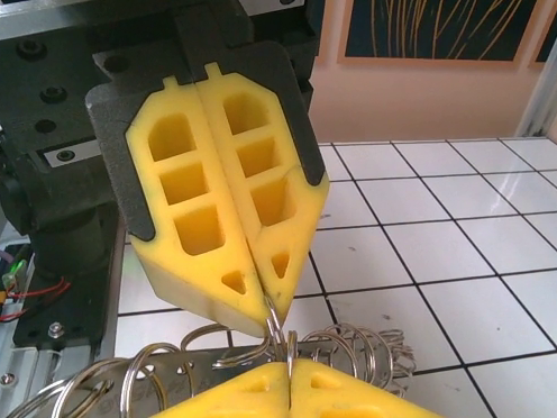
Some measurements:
Operator: Tell me the distance from the camera to the spot at pixel <514, 47>. Use a full sentence.
Robot: The distance from the camera to the spot at pixel <514, 47> comes out to 75.1cm.
Operator: Quick one: depth of the spot at pixel <448, 56>? Use a full sentence.
Robot: The depth of the spot at pixel <448, 56> is 73.6cm.
Operator: What's the distance to the spot at pixel <428, 210> from the camera position? Use a full sentence.
Robot: Relative to the camera, the spot at pixel <428, 210> sits at a depth of 57.4cm.
Operator: Find the distance between the spot at pixel <185, 163> and the spot at pixel <448, 56>. Use a full sentence.
Robot: A straight line from the spot at pixel <185, 163> to the spot at pixel <448, 56> would be 74.0cm long.
Operator: Which of these is closer to the viewer: the spot at pixel <542, 401> or the spot at pixel <390, 181>? Use a full sentence.
Robot: Between the spot at pixel <542, 401> and the spot at pixel <390, 181>, the lens is nearest to the spot at pixel <542, 401>.
